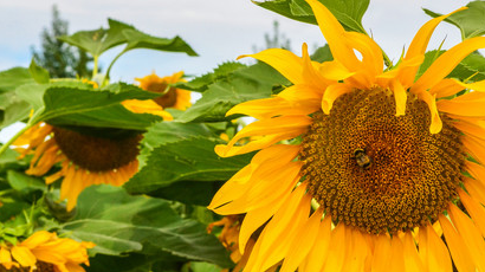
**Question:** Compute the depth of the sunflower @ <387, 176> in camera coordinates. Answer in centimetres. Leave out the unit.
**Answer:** 81.6

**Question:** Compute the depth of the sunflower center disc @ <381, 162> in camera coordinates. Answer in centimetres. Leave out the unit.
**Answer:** 81.0

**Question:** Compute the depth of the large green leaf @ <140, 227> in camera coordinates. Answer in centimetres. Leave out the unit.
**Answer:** 110.9

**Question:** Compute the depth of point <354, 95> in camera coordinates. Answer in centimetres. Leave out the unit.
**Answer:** 80.2

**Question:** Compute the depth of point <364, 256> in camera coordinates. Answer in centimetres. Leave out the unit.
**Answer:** 82.5

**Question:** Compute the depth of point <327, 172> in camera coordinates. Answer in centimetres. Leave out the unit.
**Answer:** 82.1

